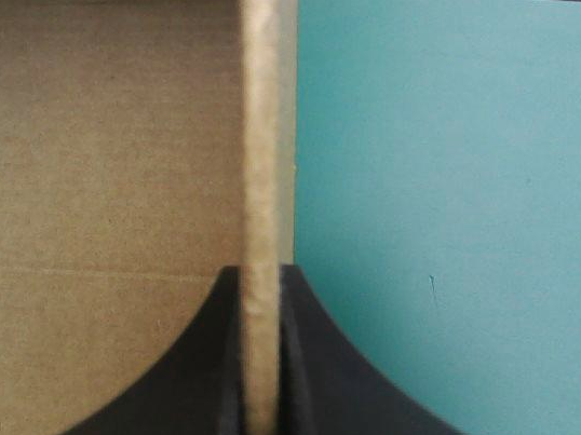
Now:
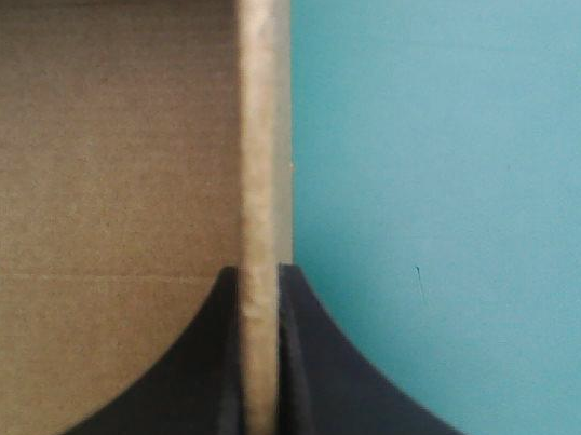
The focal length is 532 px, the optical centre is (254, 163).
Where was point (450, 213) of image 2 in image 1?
[466, 221]
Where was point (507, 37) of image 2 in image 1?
[526, 45]
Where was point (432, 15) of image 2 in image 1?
[451, 24]
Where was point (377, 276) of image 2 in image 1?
[391, 283]
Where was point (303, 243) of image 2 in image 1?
[319, 249]
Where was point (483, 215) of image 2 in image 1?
[499, 223]
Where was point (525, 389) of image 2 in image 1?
[540, 400]
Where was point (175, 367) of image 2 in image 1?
on the gripper
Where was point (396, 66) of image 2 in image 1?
[414, 75]
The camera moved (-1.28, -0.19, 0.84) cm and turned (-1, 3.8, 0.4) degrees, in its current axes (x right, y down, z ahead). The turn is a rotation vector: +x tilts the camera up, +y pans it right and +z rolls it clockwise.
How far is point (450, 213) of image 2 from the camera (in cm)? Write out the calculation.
Same point in image 1: (466, 221)
Lens distortion: small
With the camera's turn undone = (466, 221) rotated by (1, -3.8, -0.4) degrees = (426, 209)
Shift in x = 426 - 450 = -24 px
Pixels from centre = 426 - 254 = 172 px
Depth = (focal length * move right - pixels from centre * move ahead) / shift = (532 * (-1.28) - 172 * 0.84) / (-24) = (-680.96 - 144.48) / (-24) = -825.44 / (-24) = 34.4 cm
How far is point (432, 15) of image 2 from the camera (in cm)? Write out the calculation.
Same point in image 1: (451, 24)
Lens distortion: small
With the camera's turn undone = (451, 24) rotated by (1, -3.8, -0.4) degrees = (412, 16)
Shift in x = 412 - 432 = -20 px
Pixels from centre = 412 - 254 = 158 px
Depth = (focal length * move right - pixels from centre * move ahead) / shift = (532 * (-1.28) - 158 * 0.84) / (-20) = (-680.96 - 132.72) / (-20) = -813.68 / (-20) = 40.7 cm
